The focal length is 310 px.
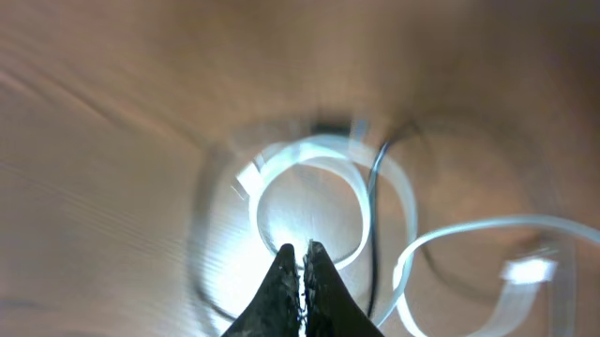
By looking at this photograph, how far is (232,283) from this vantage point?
0.260m

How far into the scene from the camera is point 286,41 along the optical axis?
24.7cm

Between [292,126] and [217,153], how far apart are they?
70 mm

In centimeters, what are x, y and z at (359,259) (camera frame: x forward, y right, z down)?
(23.9, 4.9, 7.3)

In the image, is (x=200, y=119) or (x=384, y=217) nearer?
(x=384, y=217)

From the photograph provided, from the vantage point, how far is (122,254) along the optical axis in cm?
28.1

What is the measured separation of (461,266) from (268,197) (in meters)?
0.156

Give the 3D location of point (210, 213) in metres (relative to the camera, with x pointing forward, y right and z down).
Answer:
(0.263, -0.075, 0.040)

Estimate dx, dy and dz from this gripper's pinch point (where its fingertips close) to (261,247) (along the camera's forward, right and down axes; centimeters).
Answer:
(15.9, -3.0, 3.2)

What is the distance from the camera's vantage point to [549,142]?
0.212m

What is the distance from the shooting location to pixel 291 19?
0.246 meters

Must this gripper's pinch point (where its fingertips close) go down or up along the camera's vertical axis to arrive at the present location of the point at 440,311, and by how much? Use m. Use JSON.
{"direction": "down", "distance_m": 0.074}

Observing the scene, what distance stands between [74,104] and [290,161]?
8.60 inches

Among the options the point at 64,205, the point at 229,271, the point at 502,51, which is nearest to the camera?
the point at 502,51

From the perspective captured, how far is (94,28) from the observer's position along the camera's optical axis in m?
0.283

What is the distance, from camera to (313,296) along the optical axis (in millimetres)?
70

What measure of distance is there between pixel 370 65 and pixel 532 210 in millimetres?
157

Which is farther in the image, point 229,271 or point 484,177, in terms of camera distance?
point 229,271

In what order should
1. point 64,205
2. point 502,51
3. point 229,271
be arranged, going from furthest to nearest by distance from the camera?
point 64,205 > point 229,271 > point 502,51

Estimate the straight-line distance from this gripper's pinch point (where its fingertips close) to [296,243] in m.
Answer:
0.156

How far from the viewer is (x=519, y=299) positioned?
0.711 ft

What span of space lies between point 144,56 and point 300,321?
28.4 cm

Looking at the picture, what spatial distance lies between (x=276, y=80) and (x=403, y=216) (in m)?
0.148

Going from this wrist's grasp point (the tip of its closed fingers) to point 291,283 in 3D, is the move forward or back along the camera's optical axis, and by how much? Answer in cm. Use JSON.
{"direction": "back", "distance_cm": 1.8}

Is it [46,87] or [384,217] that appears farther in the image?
[46,87]

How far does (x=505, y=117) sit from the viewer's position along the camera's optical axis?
21.7 cm

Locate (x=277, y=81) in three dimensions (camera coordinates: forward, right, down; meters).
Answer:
(0.249, -0.016, -0.070)
